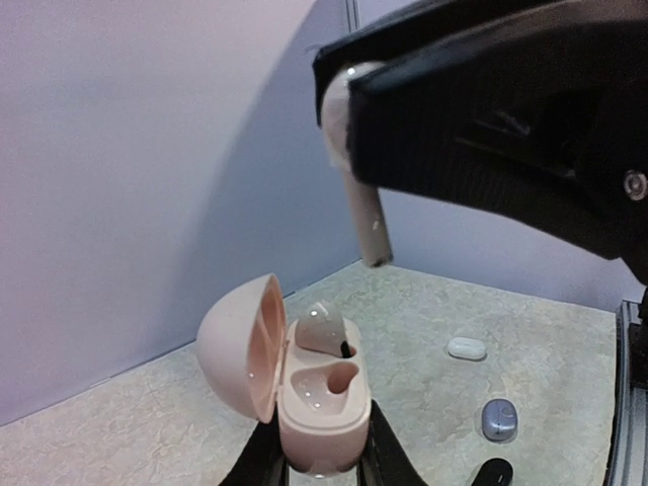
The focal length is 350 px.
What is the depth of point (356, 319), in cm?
67.9
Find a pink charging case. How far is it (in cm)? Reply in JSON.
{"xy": [255, 369], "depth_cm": 6.7}
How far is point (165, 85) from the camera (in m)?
0.54
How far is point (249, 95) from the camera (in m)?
0.68
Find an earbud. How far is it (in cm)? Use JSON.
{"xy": [320, 331], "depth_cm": 8.7}
